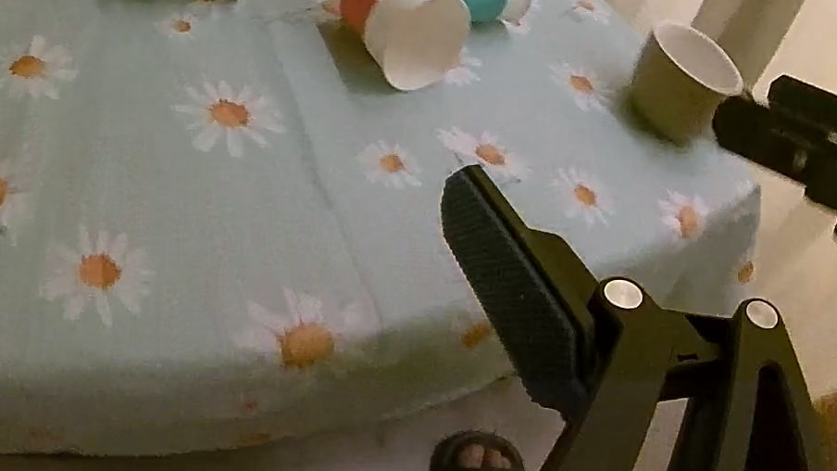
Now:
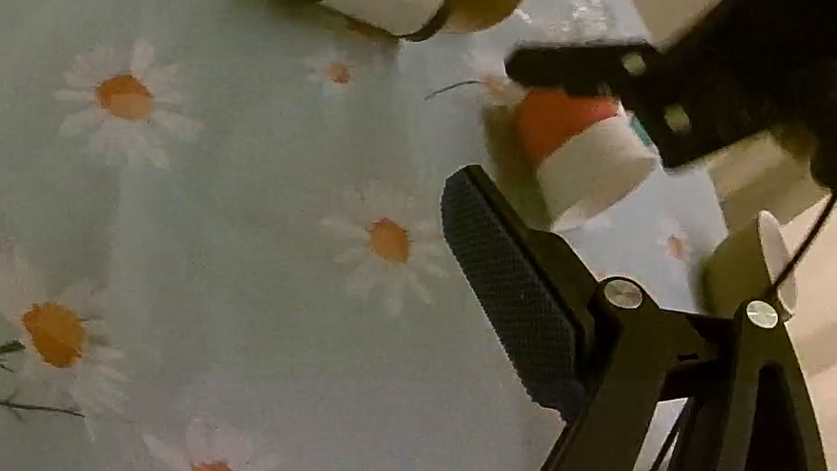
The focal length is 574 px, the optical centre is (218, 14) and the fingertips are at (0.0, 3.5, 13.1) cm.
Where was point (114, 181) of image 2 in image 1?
[23, 109]
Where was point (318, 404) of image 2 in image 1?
[176, 215]
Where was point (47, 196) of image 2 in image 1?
out of view
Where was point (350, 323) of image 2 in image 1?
[199, 163]
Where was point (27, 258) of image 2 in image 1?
out of view
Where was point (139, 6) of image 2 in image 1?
[36, 20]
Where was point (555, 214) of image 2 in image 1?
[393, 75]
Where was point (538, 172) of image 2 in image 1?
[367, 49]
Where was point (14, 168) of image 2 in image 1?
out of view
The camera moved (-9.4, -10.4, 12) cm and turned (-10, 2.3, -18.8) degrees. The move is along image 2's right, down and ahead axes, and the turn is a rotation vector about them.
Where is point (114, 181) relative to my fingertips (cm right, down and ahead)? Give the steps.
In image 1: (23, 109)
Lens distortion: small
With the camera's turn undone = (23, 109) rotated by (10, -2.3, 18.8) degrees = (-6, -62)
Disparity in y = -62 − 181 = -243 px
Pixels from centre = -62 − 14 = -76 px
Depth = (focal length × move down − pixels from centre × move ahead) / disparity = (574 × (-10.4) − (-76) × 12) / (-243) = (-5969.6 − (-912)) / (-243) = -5057.6 / (-243) = 20.8 cm
Right of the camera ≈ -3.9 cm
Down from the camera ≈ 6.3 cm
Offset = (right, down, depth) − fingertips = (-3.9, 6.3, 20.8) − (0.0, 3.5, 13.1) = (-3.9, 2.8, 7.7) cm
Between the fingers? no
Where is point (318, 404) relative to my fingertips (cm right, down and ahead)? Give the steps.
In image 1: (176, 215)
Lens distortion: too large to triangulate
Estimated depth ≈ 17.4 cm
Right of the camera ≈ 3.7 cm
Down from the camera ≈ 14.4 cm
Offset = (right, down, depth) − fingertips = (3.7, 14.4, 17.4) − (0.0, 3.5, 13.1) = (3.7, 10.9, 4.3) cm
Between the fingers? no
